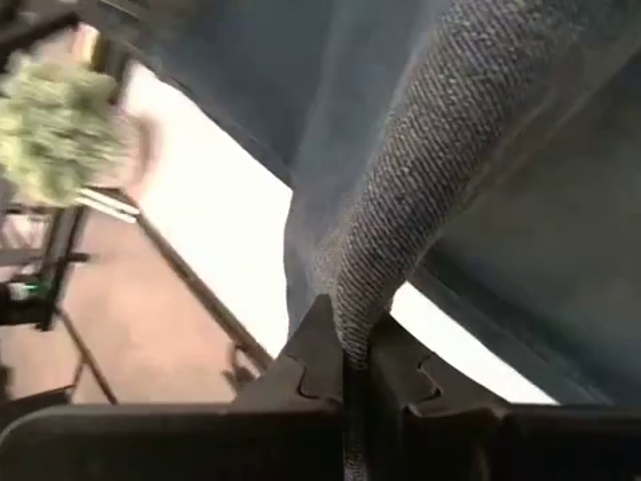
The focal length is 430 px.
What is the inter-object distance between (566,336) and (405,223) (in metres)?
0.209

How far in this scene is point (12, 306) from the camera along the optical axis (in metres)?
0.586

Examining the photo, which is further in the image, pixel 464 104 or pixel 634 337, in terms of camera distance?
pixel 634 337

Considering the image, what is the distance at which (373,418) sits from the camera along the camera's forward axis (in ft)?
0.257

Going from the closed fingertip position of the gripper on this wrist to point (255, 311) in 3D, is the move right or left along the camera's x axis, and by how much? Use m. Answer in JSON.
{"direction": "left", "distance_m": 0.064}

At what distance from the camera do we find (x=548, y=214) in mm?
238

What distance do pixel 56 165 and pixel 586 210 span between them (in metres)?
0.439

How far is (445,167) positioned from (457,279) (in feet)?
0.710

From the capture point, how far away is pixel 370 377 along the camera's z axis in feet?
0.257

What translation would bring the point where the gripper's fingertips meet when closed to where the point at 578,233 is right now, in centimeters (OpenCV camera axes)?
(13.0, -2.3, 12.2)

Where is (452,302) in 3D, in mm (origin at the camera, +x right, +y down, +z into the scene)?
(83, 39, 278)

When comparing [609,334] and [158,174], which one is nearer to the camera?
[609,334]

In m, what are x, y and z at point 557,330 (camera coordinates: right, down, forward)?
(0.131, 0.050, 0.244)

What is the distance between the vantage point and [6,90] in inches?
15.43

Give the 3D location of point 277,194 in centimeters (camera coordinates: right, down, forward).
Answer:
(-3.8, -3.9, 37.1)

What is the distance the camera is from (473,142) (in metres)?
0.074

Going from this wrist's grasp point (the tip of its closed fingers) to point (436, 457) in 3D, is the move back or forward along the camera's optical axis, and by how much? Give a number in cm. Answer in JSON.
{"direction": "back", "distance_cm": 5.8}

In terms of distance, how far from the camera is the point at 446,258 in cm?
28.0

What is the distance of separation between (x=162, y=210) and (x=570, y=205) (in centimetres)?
39.4

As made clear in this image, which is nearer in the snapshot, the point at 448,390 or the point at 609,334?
the point at 448,390

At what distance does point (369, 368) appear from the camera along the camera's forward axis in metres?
0.079

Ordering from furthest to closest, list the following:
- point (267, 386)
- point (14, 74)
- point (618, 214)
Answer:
point (14, 74)
point (618, 214)
point (267, 386)

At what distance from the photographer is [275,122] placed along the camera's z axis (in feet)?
1.089

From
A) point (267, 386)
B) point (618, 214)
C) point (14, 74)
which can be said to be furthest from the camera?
point (14, 74)

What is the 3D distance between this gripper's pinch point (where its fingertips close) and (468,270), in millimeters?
186

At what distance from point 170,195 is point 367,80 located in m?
0.280
